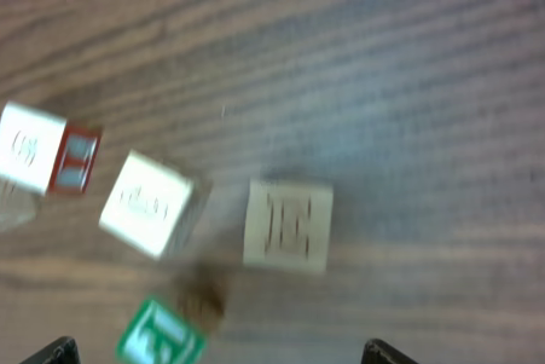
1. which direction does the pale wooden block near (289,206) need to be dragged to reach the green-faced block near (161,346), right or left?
left
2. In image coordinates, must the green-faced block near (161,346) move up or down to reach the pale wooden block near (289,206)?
up
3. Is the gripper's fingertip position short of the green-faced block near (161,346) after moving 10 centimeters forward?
No.
